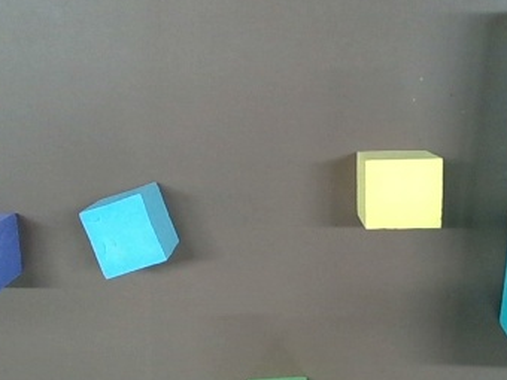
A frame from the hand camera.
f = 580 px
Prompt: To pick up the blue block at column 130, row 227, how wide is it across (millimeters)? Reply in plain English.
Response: It measures about 72 millimetres.

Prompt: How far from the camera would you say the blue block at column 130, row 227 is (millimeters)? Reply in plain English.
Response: Its depth is about 494 millimetres.

